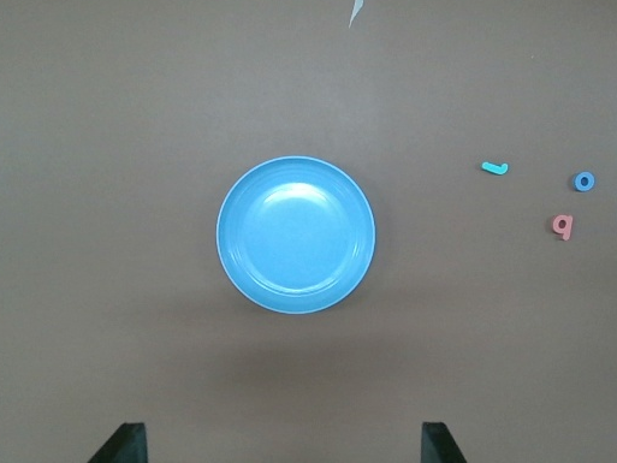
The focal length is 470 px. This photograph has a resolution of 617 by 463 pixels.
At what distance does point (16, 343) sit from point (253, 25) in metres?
0.514

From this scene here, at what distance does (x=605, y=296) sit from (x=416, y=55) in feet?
1.342

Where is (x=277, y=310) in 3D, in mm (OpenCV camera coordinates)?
(-40, 102, 594)

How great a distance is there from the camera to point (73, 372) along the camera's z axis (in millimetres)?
619

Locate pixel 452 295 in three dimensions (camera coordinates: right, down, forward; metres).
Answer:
(0.193, 0.086, 0.616)

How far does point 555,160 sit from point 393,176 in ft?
0.692

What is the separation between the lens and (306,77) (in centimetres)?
58.8

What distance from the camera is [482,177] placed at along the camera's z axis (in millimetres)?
602

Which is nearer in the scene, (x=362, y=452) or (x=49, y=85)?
(x=49, y=85)

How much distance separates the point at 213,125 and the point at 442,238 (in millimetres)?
327

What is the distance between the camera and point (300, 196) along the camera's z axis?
595mm

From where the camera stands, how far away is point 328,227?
0.599 meters

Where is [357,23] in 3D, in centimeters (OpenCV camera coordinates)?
(6.1, -25.4, 58.2)

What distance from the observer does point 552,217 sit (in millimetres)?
608

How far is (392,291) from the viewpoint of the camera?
615mm

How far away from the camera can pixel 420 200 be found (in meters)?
0.604

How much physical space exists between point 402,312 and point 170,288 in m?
0.309

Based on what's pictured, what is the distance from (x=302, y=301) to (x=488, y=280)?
25.0cm

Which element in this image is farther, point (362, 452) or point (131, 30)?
point (362, 452)

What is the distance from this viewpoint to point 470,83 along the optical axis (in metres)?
0.591
